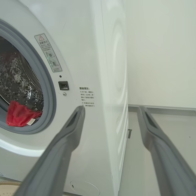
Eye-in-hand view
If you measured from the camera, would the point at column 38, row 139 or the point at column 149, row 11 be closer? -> The point at column 38, row 139, by the look of it.
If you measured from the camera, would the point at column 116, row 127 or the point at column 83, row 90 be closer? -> The point at column 83, row 90, by the look of it.
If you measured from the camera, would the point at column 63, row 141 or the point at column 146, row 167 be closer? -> The point at column 63, row 141, by the look of it.
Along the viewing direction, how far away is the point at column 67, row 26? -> That's 22.7 cm.
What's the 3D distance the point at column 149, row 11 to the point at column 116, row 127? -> It's about 62.6 cm.
